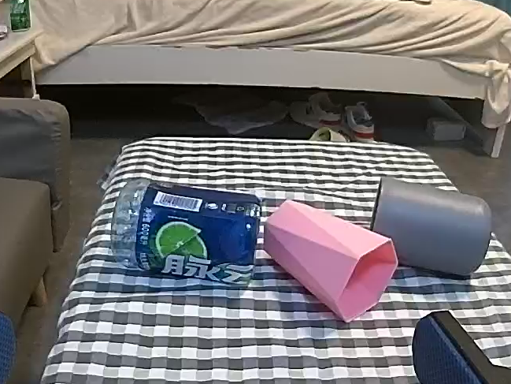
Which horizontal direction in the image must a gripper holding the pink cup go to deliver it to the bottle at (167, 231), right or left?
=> Left
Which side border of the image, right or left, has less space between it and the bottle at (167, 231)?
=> Left
